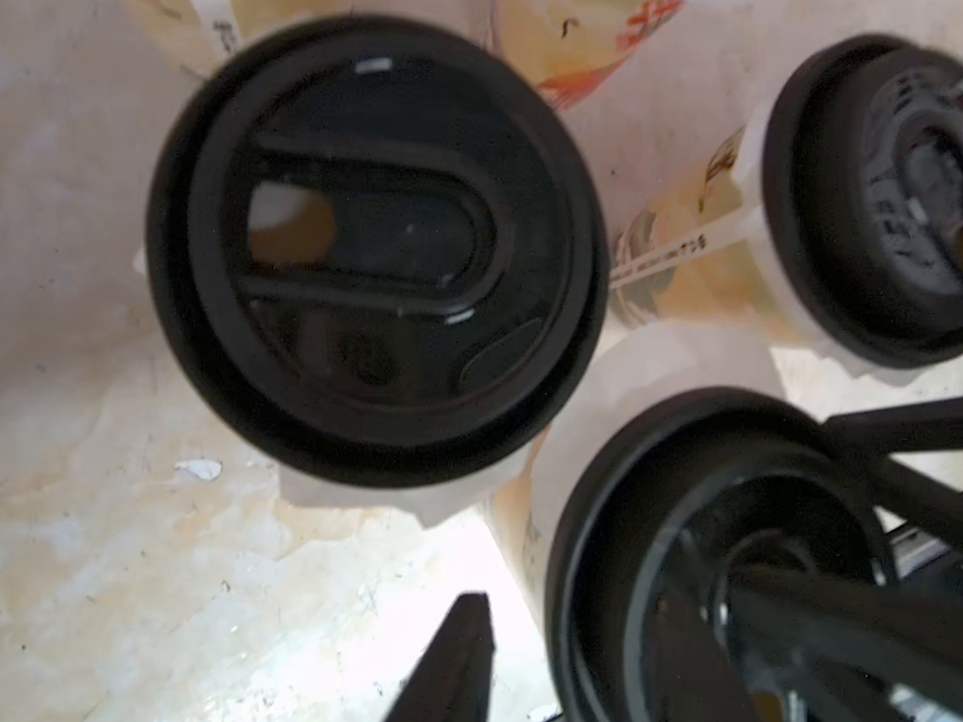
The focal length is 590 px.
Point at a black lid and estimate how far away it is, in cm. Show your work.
Location: (375, 232)
Opposite edges: (258, 45), (493, 460)
Size in the image = √((493 - 258)² + (460 - 45)²) = 477 px
Actual size ≈ 8.5 cm
Distance = focal length · actual size / size in the image = 590 · 8.5 / 477 = 10.5 cm
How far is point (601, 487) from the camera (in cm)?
12.5
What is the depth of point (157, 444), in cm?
24.5
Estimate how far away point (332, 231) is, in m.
0.106
